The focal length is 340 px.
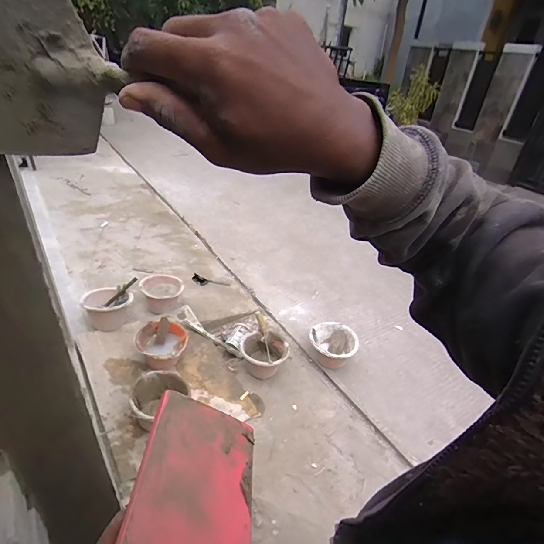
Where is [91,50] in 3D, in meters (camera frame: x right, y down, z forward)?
(-0.111, -0.136, 0.212)

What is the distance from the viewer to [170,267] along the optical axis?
7.376 ft

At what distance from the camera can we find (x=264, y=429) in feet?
4.709

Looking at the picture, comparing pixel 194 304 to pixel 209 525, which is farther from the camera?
pixel 194 304

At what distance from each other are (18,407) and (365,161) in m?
0.371

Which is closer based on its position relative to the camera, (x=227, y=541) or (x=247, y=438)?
(x=227, y=541)

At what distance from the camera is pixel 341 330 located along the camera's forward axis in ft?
5.803

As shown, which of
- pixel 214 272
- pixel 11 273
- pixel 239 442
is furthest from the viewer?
pixel 214 272

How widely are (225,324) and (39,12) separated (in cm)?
178.6

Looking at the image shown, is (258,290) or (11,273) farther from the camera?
(258,290)

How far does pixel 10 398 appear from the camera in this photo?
0.314 meters

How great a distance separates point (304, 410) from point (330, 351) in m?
0.293

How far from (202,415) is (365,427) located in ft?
4.530

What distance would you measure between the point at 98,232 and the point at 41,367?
2.388 metres

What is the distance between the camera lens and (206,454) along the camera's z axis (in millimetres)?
270

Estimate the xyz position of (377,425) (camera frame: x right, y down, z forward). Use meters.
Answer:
(0.460, 0.670, 1.506)

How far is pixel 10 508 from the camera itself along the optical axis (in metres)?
0.304

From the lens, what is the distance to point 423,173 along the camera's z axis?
24.4 centimetres

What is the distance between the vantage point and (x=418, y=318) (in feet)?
1.237

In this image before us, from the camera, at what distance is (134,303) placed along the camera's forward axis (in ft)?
5.918

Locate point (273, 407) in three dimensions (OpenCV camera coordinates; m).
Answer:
(0.009, 0.606, 1.537)

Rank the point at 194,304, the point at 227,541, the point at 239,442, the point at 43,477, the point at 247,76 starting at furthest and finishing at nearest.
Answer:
the point at 194,304, the point at 43,477, the point at 239,442, the point at 227,541, the point at 247,76

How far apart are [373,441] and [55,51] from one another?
1598mm
